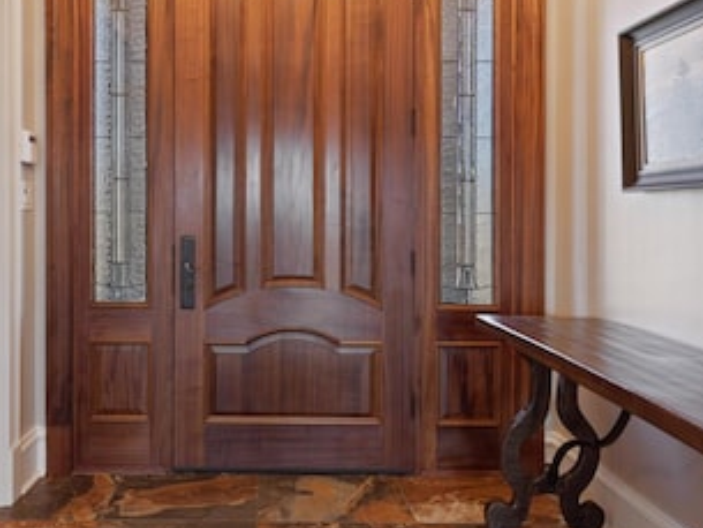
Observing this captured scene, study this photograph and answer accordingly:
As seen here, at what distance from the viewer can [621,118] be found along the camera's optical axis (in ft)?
8.59

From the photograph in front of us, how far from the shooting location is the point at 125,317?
3.04 meters

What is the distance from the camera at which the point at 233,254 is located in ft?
10.1

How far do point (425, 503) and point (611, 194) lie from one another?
1404mm

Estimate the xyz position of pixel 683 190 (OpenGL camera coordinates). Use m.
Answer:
(1.00, 0.24, -2.31)

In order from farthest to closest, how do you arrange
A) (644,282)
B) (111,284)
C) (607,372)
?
(111,284), (644,282), (607,372)

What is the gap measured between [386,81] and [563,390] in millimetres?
1419

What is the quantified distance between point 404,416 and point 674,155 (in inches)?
60.8

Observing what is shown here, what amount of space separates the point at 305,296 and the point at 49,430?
125cm

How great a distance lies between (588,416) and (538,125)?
121 cm

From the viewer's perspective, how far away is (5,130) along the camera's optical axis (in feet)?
8.53

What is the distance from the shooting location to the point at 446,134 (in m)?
3.15

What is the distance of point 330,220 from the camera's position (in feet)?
10.2

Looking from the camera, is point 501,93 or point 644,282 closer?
point 644,282

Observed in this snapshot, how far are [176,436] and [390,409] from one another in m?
0.94

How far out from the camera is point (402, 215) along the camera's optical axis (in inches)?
123

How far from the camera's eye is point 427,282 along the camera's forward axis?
10.4 ft

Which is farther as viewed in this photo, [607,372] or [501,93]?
[501,93]

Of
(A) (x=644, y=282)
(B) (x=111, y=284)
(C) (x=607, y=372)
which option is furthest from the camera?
(B) (x=111, y=284)

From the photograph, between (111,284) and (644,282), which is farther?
(111,284)

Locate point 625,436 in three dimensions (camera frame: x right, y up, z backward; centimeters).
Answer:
(95, -60, -274)

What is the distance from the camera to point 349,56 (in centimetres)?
305

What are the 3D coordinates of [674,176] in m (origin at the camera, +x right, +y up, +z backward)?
(0.97, 0.28, -2.31)
